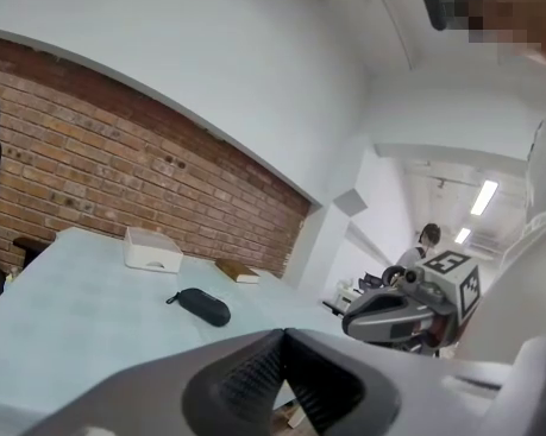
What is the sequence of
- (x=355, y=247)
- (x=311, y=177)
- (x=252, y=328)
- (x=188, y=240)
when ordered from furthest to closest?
(x=355, y=247) → (x=311, y=177) → (x=188, y=240) → (x=252, y=328)

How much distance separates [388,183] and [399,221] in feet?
3.881

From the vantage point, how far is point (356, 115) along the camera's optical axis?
1.567m

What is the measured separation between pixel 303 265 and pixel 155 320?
1.193 meters

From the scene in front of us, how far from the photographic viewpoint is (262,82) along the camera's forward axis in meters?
0.939

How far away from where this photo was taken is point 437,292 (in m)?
0.158

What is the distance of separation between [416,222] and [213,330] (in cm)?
580.3

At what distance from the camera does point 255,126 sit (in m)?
0.957

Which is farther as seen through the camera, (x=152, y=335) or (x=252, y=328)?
(x=252, y=328)

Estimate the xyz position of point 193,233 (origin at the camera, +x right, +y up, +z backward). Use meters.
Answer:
(-0.453, -0.081, -0.970)

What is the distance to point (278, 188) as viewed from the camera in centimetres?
129.9

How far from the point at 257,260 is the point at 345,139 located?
129.9 cm

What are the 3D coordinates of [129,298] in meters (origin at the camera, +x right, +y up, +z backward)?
(-0.360, -0.188, -0.346)

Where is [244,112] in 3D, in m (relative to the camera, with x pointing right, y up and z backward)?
(-0.152, 0.570, -0.905)

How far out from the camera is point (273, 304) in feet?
2.287

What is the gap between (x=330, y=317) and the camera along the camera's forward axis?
77.2 centimetres

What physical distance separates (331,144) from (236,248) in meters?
1.103

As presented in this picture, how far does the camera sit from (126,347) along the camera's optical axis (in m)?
0.209

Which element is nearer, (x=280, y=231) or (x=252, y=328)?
(x=252, y=328)

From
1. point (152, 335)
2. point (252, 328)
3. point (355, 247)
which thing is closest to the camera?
point (152, 335)

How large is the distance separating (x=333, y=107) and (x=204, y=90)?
3.441 feet

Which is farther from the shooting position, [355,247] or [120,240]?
[355,247]

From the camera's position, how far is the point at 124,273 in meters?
0.443
